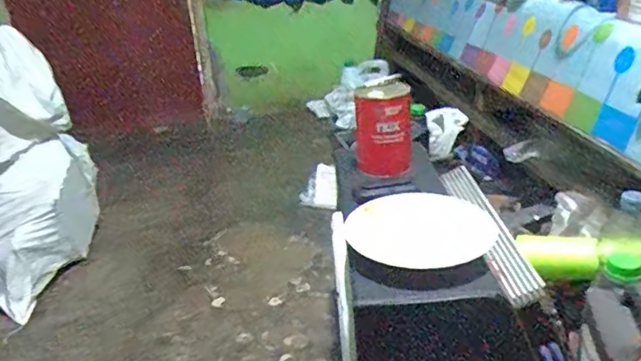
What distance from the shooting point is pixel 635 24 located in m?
0.976

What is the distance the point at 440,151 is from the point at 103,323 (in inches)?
41.01

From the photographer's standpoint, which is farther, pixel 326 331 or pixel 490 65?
pixel 490 65

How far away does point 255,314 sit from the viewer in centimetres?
124.2

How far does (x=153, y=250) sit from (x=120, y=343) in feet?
1.182

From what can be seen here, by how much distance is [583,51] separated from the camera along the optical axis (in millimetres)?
1084

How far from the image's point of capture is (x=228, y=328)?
48.28 inches

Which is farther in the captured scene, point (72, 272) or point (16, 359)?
point (72, 272)

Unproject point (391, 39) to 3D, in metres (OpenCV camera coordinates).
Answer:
(0.273, -0.541, 2.091)

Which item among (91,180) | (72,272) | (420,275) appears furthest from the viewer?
(91,180)

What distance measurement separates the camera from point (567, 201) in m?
1.078

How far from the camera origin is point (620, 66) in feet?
3.231

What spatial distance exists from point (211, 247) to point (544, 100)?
925mm

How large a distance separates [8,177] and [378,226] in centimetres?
97.9

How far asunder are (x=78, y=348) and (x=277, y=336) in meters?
0.477

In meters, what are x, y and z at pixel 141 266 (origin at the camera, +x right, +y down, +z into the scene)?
(-0.506, 0.243, 1.547)

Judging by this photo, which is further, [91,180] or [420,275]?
[91,180]

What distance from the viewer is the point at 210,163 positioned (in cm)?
182.0

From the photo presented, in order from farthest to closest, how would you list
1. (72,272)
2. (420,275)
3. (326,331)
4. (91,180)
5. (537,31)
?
1. (91,180)
2. (72,272)
3. (537,31)
4. (326,331)
5. (420,275)

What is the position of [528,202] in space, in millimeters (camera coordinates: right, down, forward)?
(501, 52, 1318)

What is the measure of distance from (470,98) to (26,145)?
4.138 feet

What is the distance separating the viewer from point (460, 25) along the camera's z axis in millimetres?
1640

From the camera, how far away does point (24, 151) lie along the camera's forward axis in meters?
1.334
